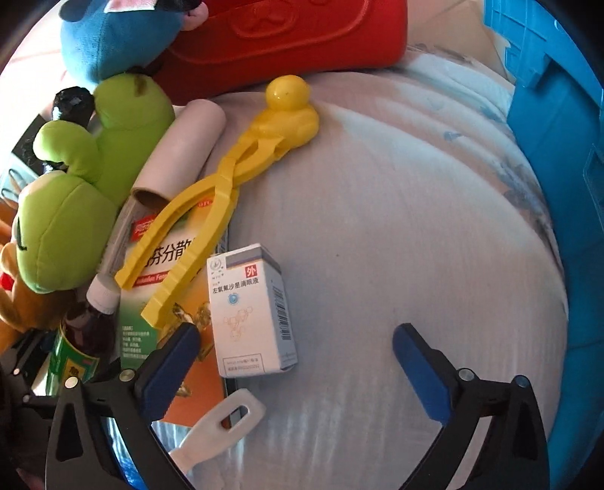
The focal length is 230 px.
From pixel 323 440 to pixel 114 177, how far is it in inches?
8.39

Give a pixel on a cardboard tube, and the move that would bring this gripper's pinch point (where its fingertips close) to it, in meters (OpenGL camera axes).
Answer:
(181, 150), offset (-0.085, 0.114, -0.013)

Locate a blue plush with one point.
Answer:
[120, 34]

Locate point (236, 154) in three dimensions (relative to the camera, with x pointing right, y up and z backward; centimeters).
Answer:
(-4.0, 6.8, -14.1)

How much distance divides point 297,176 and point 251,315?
0.095 m

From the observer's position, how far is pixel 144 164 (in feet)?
0.469

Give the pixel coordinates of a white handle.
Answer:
(223,426)

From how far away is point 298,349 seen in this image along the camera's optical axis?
112mm

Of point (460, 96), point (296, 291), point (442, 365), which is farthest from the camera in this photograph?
point (460, 96)

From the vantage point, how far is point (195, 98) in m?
0.189

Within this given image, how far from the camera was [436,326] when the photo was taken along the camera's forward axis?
0.102 meters

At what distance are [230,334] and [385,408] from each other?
0.085 metres

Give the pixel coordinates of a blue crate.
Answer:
(558, 188)

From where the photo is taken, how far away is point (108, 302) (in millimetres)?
117

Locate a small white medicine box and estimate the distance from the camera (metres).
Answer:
(248, 308), 0.095 metres

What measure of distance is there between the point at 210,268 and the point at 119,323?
0.283 feet

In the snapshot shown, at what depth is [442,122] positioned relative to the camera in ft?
0.450

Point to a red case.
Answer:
(286,34)

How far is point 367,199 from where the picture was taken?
13.3 centimetres

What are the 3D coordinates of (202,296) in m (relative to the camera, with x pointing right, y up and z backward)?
(-0.048, -0.020, -0.112)

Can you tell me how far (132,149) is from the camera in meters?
0.127

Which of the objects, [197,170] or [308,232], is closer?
[308,232]

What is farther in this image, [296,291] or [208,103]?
[208,103]
